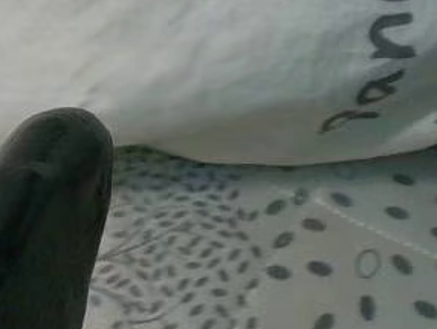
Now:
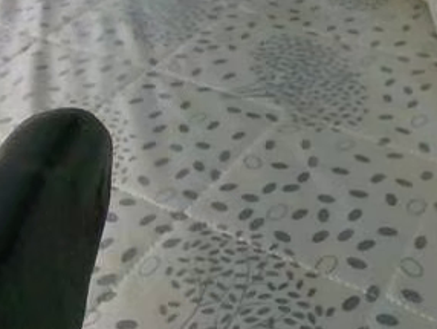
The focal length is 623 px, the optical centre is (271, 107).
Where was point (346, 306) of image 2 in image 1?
[270, 210]
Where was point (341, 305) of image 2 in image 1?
[265, 209]
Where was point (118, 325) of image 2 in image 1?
hidden
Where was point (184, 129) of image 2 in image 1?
hidden
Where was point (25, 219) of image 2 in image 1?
on the gripper
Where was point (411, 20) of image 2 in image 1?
out of view
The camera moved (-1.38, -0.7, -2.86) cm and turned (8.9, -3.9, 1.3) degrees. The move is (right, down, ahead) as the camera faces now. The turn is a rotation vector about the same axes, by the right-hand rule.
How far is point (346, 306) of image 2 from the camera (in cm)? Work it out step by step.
Same point in image 1: (270, 210)
Lens distortion: small
Corrected for the turn = (270, 210) rotated by (-8.9, 3.9, -1.3) degrees = (317, 313)
Disparity in x = 317 - 346 = -29 px
Pixels from centre = 317 - 271 = 46 px
Depth = (focal length × move right - pixels from centre × move ahead) / disparity = (623 × (-1.38) - 46 × (-2.86)) / (-29) = (-859.74 - (-131.56)) / (-29) = -728.18 / (-29) = 25.1 cm
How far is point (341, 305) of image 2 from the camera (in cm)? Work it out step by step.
Same point in image 1: (265, 209)
Lens distortion: small
Corrected for the turn = (265, 209) rotated by (-8.9, 3.9, -1.3) degrees = (312, 312)
Disparity in x = 312 - 341 = -29 px
Pixels from centre = 312 - 271 = 41 px
Depth = (focal length × move right - pixels from centre × move ahead) / disparity = (623 × (-1.38) - 41 × (-2.86)) / (-29) = (-859.74 - (-117.26)) / (-29) = -742.48 / (-29) = 25.6 cm
